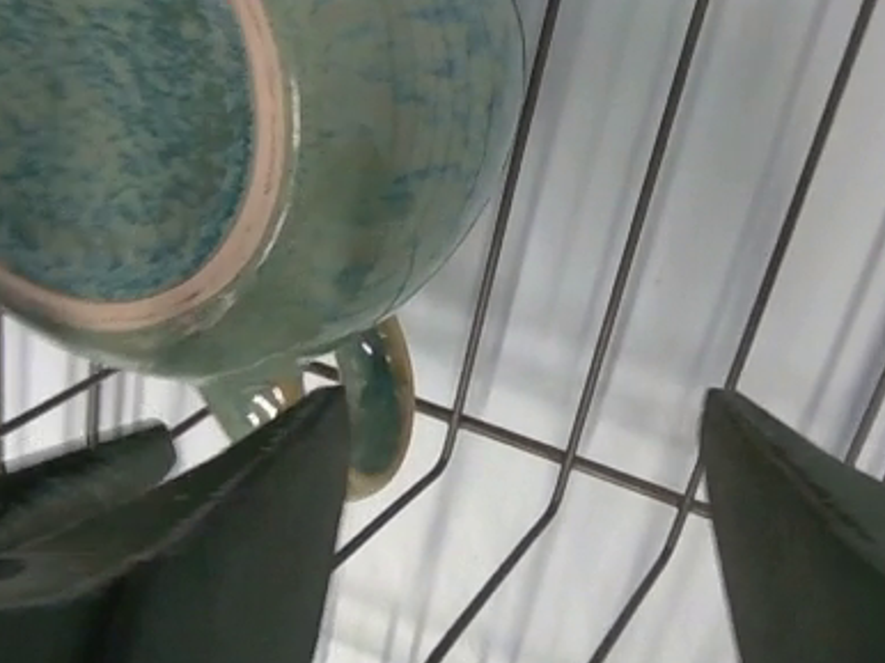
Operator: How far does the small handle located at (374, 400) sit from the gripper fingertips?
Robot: It's 4.0 cm.
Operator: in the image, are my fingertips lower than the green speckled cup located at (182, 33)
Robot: Yes.
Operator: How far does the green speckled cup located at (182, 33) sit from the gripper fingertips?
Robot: It's 7.6 cm.
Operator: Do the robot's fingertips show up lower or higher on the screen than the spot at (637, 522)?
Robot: The robot's fingertips are higher in the photo.
